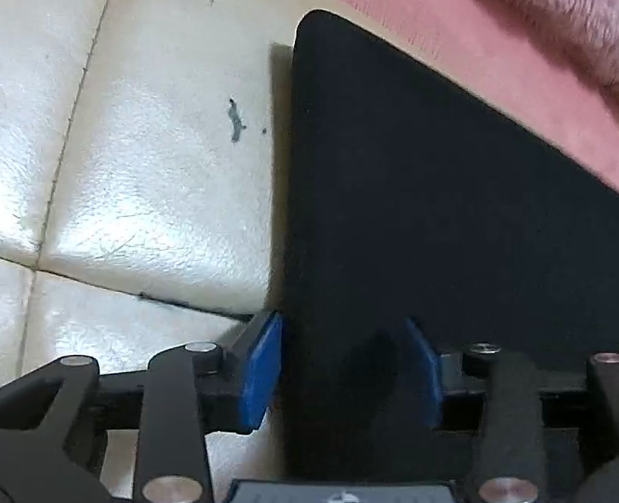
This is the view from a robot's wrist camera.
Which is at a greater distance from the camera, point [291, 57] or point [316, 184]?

point [291, 57]

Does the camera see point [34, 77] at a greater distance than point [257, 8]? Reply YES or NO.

NO

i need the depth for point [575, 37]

0.331 meters

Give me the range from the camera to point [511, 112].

0.309 meters

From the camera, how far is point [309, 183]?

0.168 meters

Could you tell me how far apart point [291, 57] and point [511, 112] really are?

0.166 meters

